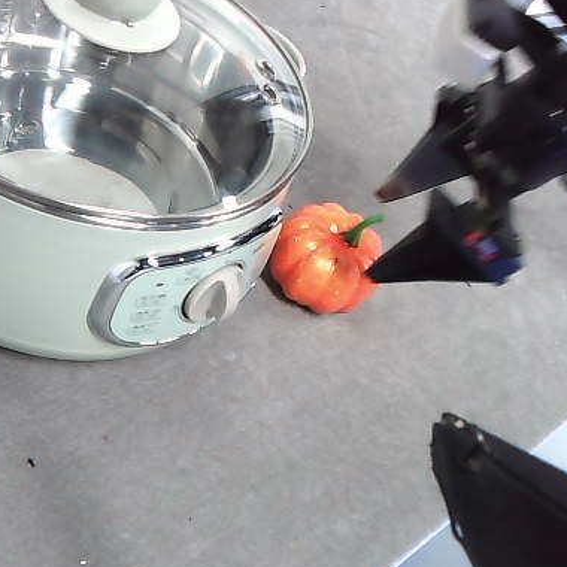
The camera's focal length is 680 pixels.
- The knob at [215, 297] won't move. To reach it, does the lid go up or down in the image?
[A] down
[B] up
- [A]
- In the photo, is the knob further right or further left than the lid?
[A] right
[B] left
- [A]
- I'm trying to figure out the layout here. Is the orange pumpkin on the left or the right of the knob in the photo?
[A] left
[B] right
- [B]
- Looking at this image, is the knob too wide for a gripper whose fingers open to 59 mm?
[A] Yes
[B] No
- [B]
